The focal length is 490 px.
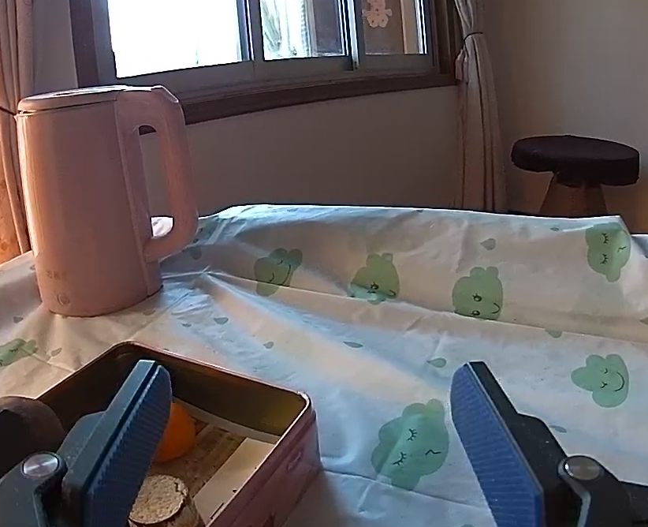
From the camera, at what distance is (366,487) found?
23.9 cm

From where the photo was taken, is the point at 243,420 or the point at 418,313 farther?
the point at 418,313

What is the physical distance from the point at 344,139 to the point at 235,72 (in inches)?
20.02

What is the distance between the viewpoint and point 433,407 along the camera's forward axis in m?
0.290

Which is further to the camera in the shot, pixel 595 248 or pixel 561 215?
pixel 561 215

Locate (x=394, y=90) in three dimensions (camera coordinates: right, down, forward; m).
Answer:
(0.296, -0.712, 1.900)

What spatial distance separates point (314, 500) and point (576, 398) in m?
0.180

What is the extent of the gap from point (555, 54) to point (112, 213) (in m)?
2.392

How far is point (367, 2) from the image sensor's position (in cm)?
185.3

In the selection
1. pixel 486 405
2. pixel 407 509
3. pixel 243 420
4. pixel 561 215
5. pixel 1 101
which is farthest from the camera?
pixel 561 215

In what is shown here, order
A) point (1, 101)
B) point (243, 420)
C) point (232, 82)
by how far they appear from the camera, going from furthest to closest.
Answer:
point (232, 82) → point (1, 101) → point (243, 420)

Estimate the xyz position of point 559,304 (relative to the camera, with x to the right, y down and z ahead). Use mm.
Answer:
(192, 35, 363)

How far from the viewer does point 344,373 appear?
13.05 inches

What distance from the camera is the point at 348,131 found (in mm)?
1755

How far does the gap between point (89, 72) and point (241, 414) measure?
42.08 inches

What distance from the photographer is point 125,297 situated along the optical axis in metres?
0.452

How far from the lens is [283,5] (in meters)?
1.544

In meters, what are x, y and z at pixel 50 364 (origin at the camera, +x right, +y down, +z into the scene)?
(-0.230, 0.088, 0.357)

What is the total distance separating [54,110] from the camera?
37.1cm

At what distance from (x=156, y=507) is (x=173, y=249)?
30.2 centimetres

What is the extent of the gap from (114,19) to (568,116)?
2117 millimetres

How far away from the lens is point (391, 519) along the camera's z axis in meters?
0.216
